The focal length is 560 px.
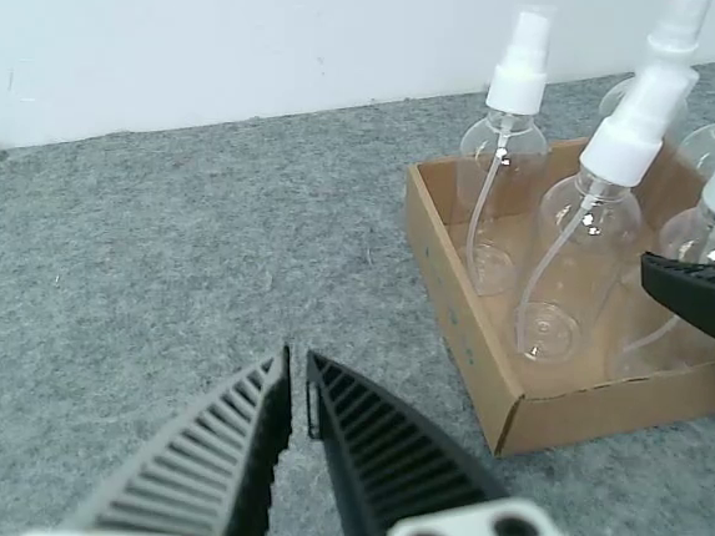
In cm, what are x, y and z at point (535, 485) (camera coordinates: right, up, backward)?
(7.1, -8.7, -22.6)

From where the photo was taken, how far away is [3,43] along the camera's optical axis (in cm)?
39.5

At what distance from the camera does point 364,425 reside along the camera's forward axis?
10.6 cm

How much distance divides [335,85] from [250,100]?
2.67 inches

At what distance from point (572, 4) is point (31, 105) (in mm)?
417

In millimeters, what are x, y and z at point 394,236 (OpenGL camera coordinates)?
(21, 18, -323)

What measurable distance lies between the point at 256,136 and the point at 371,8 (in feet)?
0.43

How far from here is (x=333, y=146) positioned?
38.3cm

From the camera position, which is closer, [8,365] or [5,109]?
[8,365]

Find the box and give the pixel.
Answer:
[454,306]

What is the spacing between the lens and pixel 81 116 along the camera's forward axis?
43.3 centimetres

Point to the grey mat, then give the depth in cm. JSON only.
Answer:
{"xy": [206, 243], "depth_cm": 32.1}

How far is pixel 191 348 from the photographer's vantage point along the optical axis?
0.28 metres

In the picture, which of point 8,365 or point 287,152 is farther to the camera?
point 287,152

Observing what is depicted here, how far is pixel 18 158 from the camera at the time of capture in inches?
15.28

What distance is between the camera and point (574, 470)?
0.23m

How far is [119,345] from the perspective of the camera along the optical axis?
27.8cm

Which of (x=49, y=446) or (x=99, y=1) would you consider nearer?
(x=49, y=446)

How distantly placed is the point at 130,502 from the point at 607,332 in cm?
25.9
